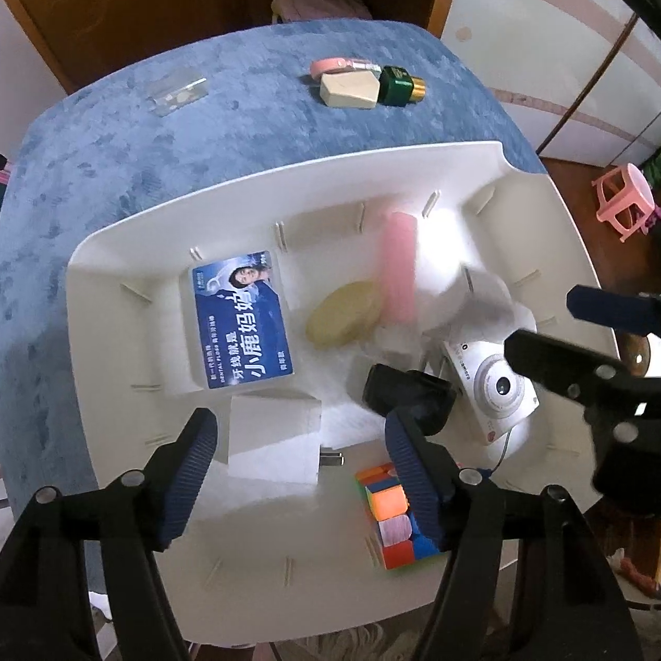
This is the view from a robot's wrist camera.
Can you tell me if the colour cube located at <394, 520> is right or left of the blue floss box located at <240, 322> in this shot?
right
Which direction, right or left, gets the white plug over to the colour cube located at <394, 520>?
right
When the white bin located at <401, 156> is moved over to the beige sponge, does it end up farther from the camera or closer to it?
farther
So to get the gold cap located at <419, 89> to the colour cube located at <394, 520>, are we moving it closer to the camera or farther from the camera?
closer
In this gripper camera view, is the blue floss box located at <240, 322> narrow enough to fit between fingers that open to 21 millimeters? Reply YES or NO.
NO
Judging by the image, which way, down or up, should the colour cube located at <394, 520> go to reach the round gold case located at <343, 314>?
up
